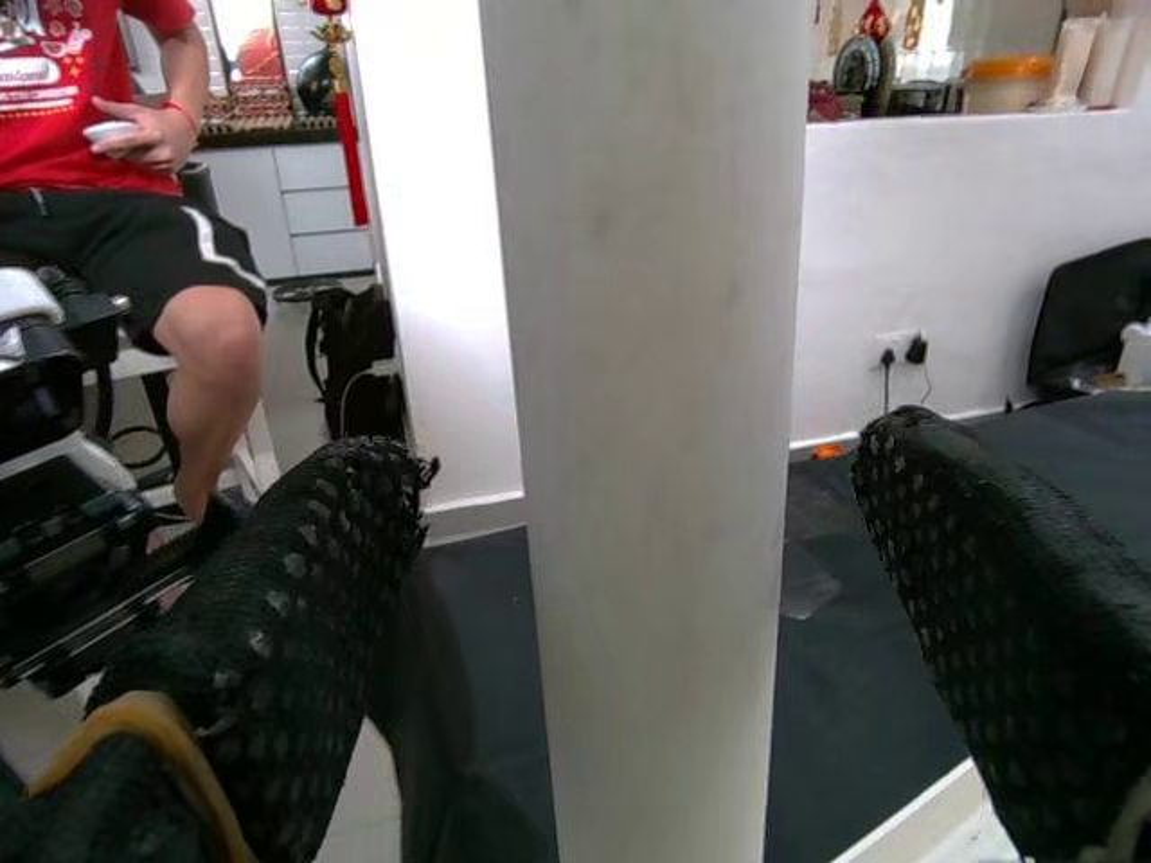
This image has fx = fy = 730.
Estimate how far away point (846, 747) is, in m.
0.284
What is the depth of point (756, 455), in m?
0.088
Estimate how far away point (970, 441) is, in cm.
8.3
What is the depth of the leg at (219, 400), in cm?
92.8
